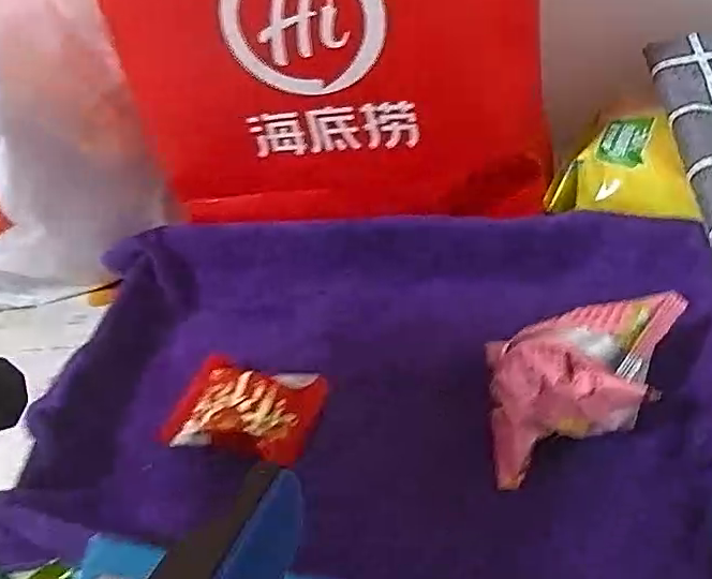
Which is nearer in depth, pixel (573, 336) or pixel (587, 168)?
Pixel (573, 336)
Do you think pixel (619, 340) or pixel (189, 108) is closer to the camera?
Pixel (619, 340)
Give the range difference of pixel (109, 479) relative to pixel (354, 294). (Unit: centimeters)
Approximately -5.5 centimetres
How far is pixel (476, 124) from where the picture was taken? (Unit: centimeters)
Approximately 32.6 centimetres
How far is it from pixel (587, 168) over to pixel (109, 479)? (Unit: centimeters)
Approximately 30.8 centimetres
